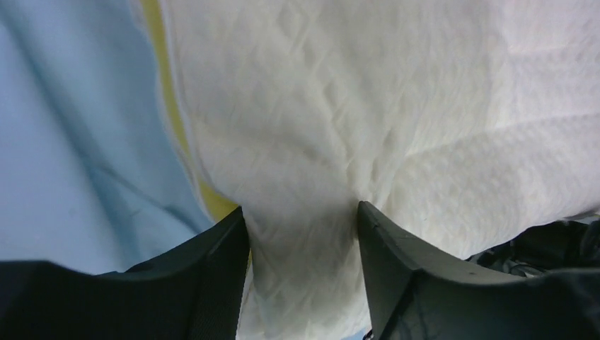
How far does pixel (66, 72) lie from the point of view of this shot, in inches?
6.4
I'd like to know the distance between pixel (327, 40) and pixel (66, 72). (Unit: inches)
5.6
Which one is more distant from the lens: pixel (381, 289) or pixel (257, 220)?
pixel (257, 220)
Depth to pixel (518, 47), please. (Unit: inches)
8.5
